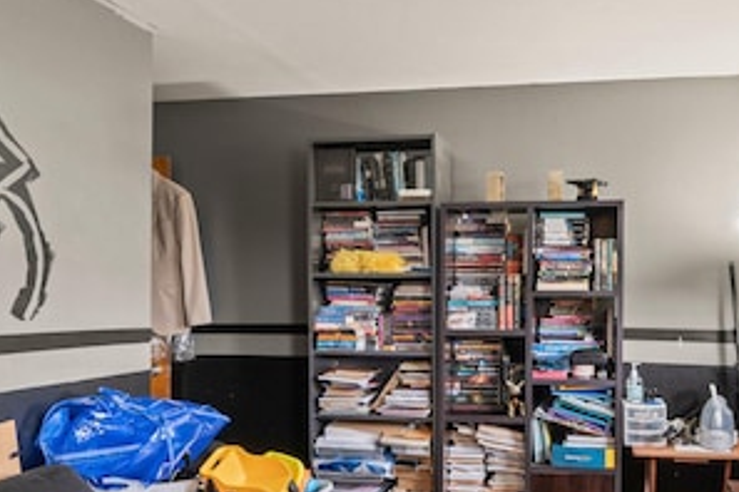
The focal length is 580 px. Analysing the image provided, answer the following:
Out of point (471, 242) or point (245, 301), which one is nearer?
point (471, 242)

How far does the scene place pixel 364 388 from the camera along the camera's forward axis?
285cm

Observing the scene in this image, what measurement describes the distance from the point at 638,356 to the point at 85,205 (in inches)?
95.2

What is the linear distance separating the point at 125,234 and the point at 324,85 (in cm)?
127

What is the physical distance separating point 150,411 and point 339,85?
6.06 ft

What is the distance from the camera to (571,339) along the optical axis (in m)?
2.56

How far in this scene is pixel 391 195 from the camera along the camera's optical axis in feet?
9.46

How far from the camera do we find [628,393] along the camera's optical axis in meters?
2.46

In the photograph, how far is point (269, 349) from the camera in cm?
331

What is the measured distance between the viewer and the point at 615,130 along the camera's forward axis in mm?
2787

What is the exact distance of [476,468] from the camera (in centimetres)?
258

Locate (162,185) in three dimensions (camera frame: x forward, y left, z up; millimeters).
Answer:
(3169, 920, 260)

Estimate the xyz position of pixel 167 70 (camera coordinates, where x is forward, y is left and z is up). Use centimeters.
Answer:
(323, 89, 81)

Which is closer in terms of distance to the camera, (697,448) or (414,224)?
(697,448)

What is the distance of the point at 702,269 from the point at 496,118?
1293 millimetres

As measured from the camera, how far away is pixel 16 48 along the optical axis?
87.6 inches

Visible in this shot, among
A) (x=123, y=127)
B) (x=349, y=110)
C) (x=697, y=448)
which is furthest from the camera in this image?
(x=349, y=110)

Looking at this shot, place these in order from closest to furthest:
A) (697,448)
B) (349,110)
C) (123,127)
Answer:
(697,448)
(123,127)
(349,110)

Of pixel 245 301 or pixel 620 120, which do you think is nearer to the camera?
pixel 620 120

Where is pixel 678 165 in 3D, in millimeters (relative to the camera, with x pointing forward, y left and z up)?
(2653, -1533, 397)

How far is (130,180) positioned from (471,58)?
1.52m

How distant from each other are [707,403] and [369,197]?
187cm

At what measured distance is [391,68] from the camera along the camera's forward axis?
2.95m
